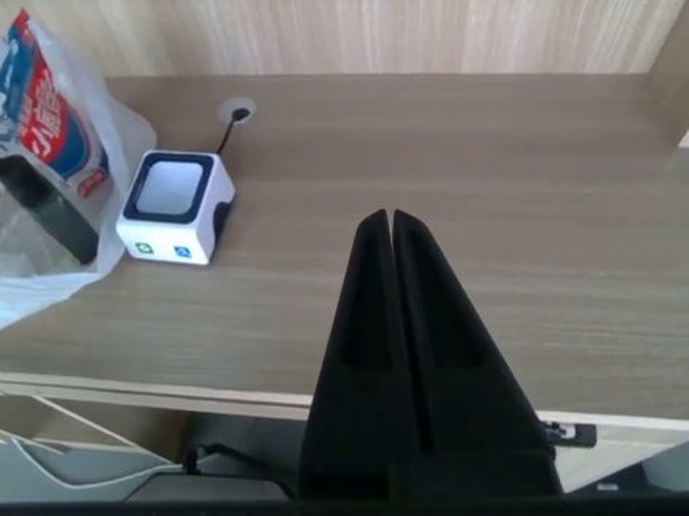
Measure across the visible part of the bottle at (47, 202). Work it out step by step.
True size ~ 3.5 cm
Edges: (34, 216), (59, 191)
Size in pixels = sqrt((59 - 34)**2 + (216 - 191)**2) = 35 px
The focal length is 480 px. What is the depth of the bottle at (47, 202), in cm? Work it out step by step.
Depth = focal length * true size / size in pixels = 480 * 3.5 / 35 = 48.0 cm
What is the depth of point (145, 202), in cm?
51.6
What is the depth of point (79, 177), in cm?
59.8
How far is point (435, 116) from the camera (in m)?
0.639
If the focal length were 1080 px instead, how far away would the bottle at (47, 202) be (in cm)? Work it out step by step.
Depth = focal length * true size / size in pixels = 1080 * 3.5 / 35 = 108.0 cm
